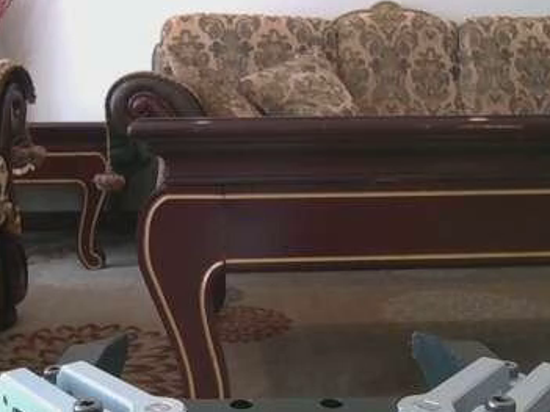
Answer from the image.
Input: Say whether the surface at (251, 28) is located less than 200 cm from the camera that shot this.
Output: No
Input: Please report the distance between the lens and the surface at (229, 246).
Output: The distance from the camera to the surface at (229, 246) is 86 cm.
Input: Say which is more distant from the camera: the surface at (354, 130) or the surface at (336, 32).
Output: Depth comparison of the surface at (354, 130) and the surface at (336, 32): the farther is the surface at (336, 32).
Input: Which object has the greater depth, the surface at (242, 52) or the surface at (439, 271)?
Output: Of the surface at (242, 52) and the surface at (439, 271), the one farther from the camera is the surface at (242, 52).
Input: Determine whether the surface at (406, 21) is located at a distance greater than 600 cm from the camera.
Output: No
